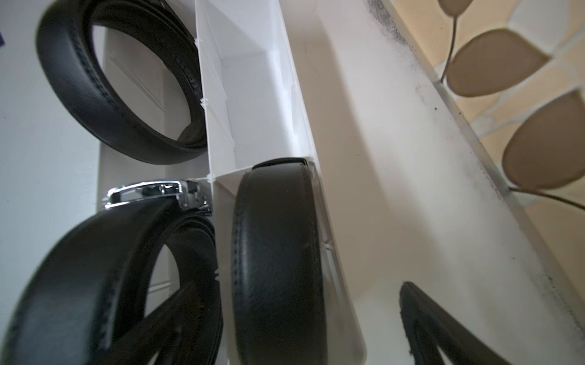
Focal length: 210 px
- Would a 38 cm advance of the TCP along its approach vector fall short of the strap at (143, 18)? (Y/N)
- N
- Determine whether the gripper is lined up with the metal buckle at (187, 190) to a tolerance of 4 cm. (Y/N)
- N
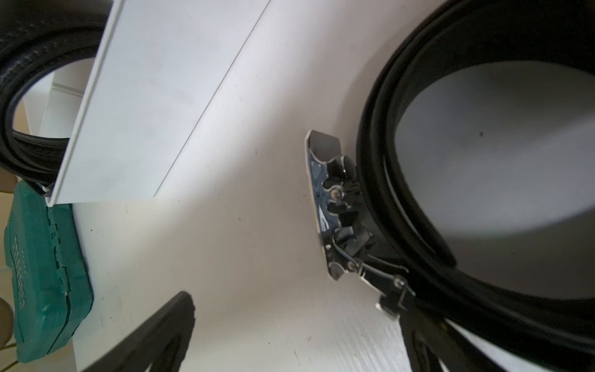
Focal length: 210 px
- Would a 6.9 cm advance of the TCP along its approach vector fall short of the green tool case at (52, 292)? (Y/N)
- Y
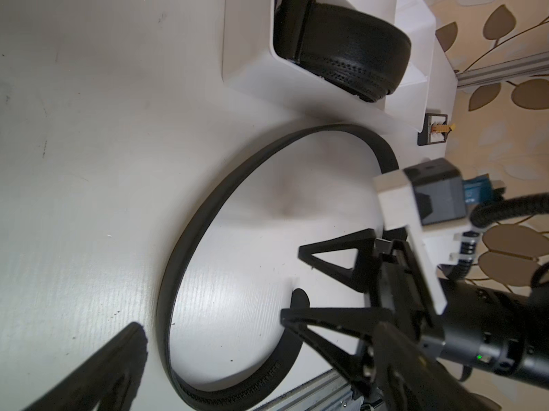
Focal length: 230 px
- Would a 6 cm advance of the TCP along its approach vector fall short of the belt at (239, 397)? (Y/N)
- Y
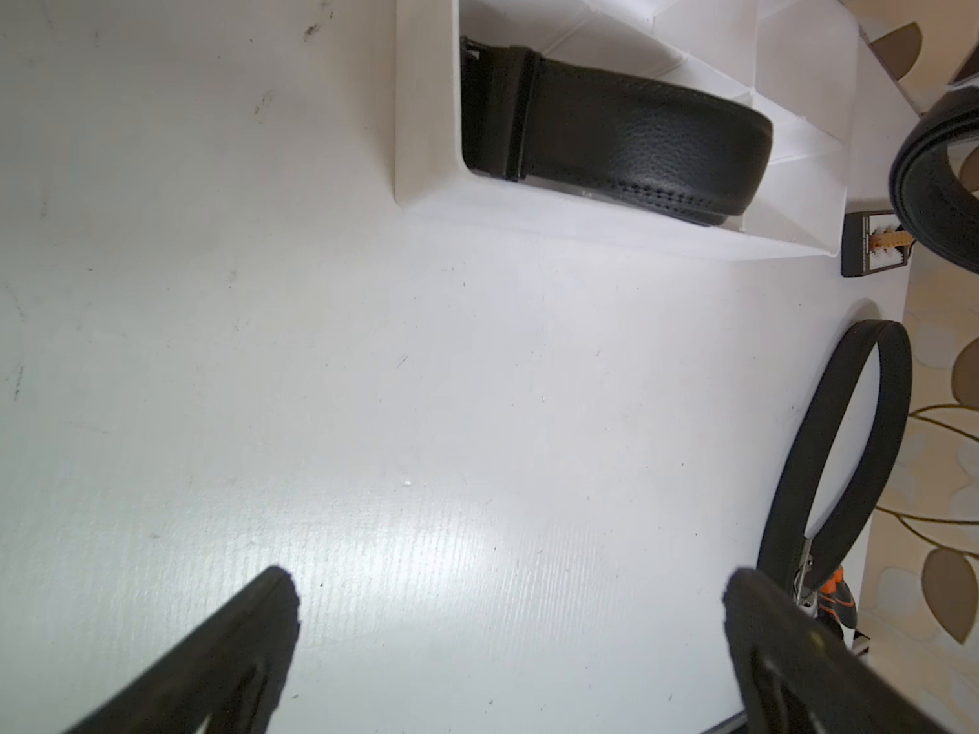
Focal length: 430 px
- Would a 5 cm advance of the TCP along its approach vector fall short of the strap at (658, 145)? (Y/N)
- Y
